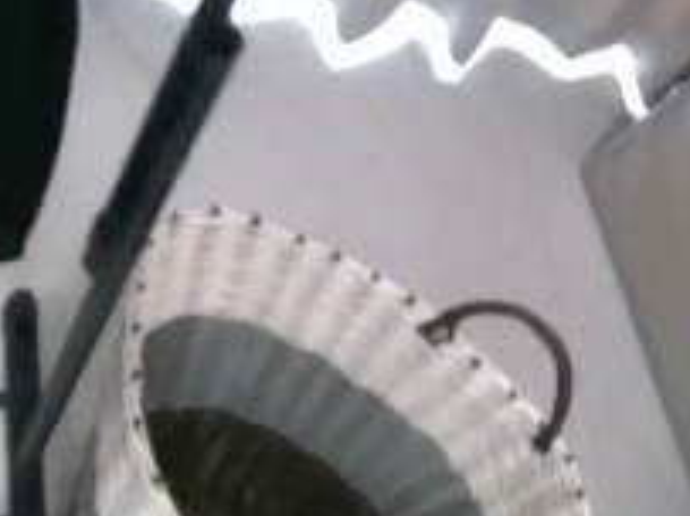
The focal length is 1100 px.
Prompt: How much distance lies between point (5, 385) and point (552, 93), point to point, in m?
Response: around 1.055 meters

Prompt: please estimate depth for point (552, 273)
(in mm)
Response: around 1670 millimeters

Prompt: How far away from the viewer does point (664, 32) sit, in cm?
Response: around 184.4 centimeters

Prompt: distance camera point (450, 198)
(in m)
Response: around 1.658 meters

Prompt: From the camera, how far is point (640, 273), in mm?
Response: around 1675 millimeters

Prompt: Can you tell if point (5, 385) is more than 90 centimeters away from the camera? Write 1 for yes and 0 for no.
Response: 1

